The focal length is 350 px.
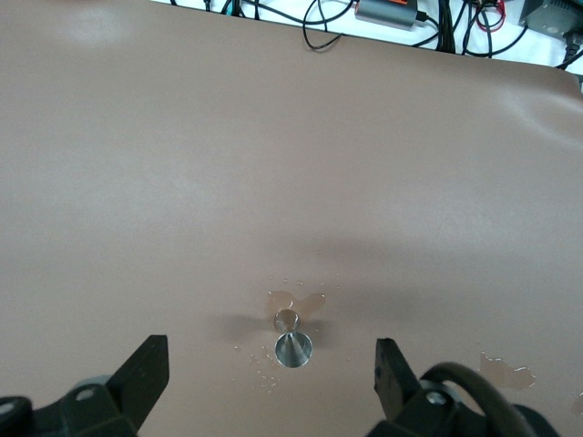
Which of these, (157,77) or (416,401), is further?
(157,77)

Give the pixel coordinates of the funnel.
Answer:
(291, 342)

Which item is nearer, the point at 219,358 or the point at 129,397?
the point at 129,397

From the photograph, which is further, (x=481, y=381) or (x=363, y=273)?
(x=363, y=273)

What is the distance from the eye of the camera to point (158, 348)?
141 mm

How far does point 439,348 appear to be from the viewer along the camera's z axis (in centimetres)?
58.5

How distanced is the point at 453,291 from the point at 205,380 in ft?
1.400

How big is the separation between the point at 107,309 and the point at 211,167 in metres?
0.272

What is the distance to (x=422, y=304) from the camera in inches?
22.87

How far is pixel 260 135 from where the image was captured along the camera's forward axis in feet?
1.813

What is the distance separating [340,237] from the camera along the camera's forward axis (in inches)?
22.31

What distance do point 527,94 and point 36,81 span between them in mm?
780

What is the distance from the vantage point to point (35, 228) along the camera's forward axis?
52.7 cm

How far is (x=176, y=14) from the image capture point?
1.765 ft

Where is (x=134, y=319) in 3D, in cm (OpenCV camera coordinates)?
(-24.7, 14.9, 54.2)

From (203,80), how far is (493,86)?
0.474m

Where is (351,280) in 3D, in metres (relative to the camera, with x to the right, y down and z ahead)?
(0.092, 0.094, 0.569)

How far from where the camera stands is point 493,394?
0.343 feet
